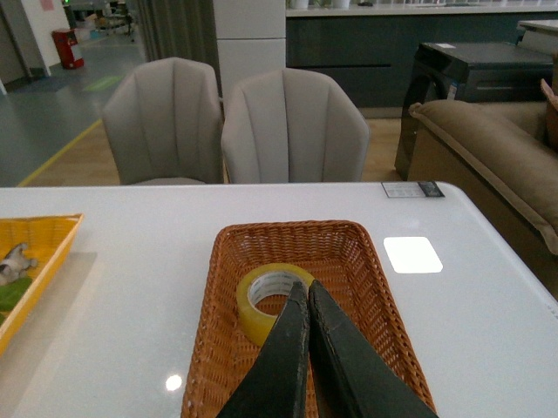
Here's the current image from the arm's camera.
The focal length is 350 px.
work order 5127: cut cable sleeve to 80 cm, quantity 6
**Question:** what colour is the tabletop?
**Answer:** white

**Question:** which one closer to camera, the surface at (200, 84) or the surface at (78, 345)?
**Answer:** The surface at (78, 345) is closer to the camera.

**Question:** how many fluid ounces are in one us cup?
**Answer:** there are 8 fluid ounces in one us cup.

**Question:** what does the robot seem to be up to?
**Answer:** picking or placing an item at a tray

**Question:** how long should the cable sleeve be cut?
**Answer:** the cable sleeve should be cut to 80 cm.

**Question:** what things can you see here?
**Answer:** table, chairs, sofa, trays, a ring-shaped roll, gripper

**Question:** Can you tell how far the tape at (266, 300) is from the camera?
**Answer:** Its depth is about 20.4 inches.

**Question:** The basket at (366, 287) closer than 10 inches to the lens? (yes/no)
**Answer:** No.

